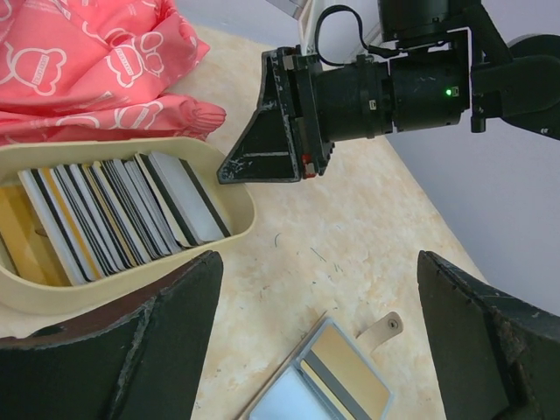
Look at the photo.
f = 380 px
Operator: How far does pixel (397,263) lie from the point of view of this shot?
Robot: approximately 19.6 in
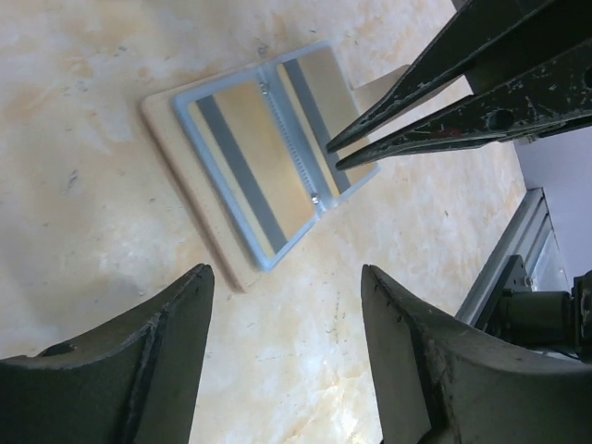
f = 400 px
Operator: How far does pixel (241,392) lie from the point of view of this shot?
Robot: approximately 7.8 in
